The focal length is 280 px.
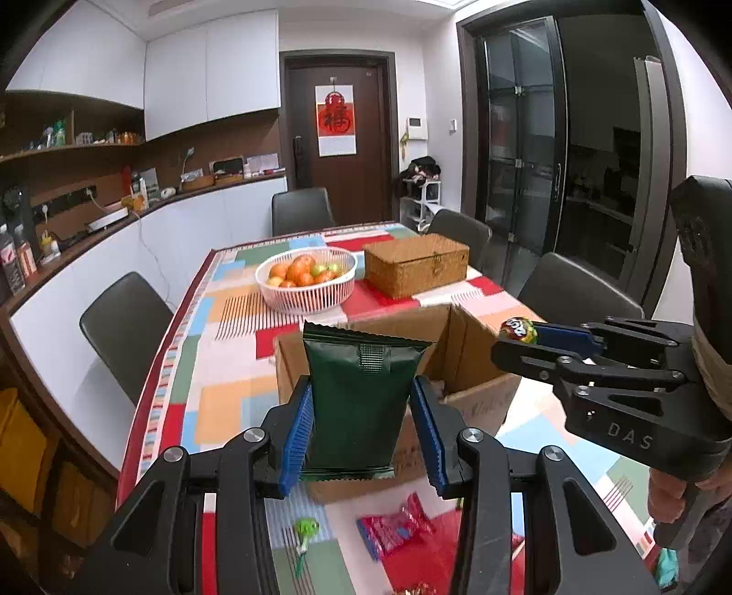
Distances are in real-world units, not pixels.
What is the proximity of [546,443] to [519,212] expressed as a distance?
1621 millimetres

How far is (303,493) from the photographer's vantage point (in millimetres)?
281

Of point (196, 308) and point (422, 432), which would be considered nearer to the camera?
point (422, 432)

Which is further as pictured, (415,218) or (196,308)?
(415,218)

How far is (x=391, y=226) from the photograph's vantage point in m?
1.203

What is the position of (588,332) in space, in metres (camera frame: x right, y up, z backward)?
(0.129, -0.012, -0.123)

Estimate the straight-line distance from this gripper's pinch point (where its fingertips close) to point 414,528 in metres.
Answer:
0.210

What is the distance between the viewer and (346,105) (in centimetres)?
195.0

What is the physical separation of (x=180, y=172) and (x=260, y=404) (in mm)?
2167

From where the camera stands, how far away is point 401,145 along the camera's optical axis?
83.00 inches

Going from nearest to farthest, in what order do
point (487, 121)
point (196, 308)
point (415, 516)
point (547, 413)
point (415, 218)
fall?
point (415, 516)
point (547, 413)
point (196, 308)
point (487, 121)
point (415, 218)

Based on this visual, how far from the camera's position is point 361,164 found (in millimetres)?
2281

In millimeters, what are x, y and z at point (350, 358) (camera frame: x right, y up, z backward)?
(-5, -19, -113)

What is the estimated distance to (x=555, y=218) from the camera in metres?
1.219

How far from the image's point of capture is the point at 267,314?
0.629 m

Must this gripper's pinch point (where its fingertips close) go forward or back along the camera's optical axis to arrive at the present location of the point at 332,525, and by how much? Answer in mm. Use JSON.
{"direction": "forward", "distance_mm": 116}

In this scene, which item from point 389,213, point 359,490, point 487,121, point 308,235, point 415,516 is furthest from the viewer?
point 389,213

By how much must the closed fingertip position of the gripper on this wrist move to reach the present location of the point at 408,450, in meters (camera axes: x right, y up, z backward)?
(0.043, -0.096, -0.109)

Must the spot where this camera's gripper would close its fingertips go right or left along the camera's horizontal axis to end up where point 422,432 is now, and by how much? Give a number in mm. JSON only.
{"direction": "right", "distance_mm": 22}

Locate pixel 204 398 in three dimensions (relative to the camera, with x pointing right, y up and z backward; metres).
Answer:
(-0.268, -0.149, -0.407)

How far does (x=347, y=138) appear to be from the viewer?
211.9 cm

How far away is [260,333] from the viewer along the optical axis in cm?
56.4

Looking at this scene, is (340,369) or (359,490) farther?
(359,490)

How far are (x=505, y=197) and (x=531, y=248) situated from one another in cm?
39.0

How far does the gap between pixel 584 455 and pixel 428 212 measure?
2127 millimetres

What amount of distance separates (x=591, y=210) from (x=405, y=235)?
8.799 ft

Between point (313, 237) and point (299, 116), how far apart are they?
1.566 meters
